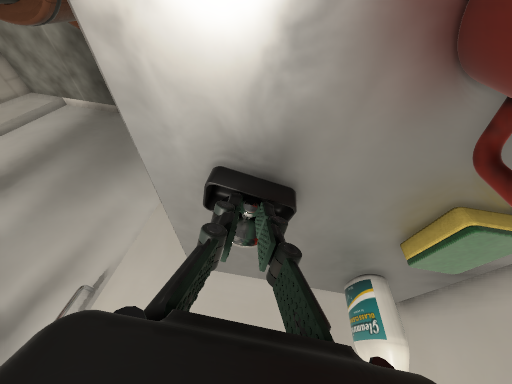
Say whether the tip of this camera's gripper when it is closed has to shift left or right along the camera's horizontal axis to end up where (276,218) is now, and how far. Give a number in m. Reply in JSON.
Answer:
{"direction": "right", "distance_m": 0.024}

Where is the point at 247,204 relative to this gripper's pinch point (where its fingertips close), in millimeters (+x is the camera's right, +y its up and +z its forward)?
(-2, 11, 14)

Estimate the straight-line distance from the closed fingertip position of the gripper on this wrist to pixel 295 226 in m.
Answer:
0.119

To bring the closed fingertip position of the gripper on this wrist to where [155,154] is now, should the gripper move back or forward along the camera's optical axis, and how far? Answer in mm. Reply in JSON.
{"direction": "forward", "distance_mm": 32}

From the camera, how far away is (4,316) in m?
0.445

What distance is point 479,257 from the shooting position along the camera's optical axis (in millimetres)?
203

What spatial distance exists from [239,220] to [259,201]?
0.039 m

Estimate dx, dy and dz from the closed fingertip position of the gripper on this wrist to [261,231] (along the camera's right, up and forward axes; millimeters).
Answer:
(11, -9, -19)

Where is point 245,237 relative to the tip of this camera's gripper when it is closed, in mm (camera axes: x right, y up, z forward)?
(-4, -21, 11)

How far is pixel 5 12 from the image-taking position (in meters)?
0.467

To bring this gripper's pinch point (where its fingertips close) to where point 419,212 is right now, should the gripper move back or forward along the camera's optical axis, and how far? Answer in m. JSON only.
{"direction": "forward", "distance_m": 0.041}

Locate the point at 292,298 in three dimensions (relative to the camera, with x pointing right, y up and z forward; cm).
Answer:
(1.8, -5.3, 9.0)

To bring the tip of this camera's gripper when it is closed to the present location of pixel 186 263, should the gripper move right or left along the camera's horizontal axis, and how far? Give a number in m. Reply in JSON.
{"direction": "left", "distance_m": 0.026}

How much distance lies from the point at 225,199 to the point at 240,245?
56 millimetres

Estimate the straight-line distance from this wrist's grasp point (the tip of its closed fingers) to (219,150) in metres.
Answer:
0.074

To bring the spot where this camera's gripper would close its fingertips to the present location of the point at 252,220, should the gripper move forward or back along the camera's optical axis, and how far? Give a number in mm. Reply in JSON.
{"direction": "forward", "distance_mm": 25}

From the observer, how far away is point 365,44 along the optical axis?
11.2 centimetres

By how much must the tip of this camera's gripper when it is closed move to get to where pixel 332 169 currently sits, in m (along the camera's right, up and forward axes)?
(0.084, 0.046, 0.014)

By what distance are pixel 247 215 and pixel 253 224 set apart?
1.7cm

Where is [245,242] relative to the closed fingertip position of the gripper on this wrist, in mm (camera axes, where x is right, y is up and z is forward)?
(-4, -26, 9)
